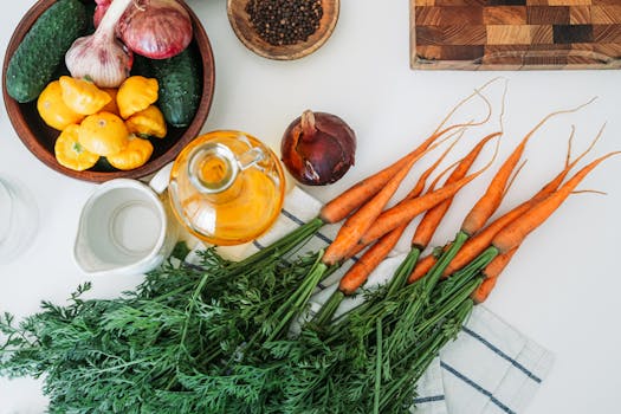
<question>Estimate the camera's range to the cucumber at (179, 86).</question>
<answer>88 cm</answer>
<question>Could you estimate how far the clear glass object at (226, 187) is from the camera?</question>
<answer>83 cm</answer>
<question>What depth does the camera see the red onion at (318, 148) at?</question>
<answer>90 cm</answer>
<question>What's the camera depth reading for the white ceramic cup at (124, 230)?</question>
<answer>94 cm</answer>
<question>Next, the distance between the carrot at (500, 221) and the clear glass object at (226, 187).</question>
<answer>27 cm</answer>
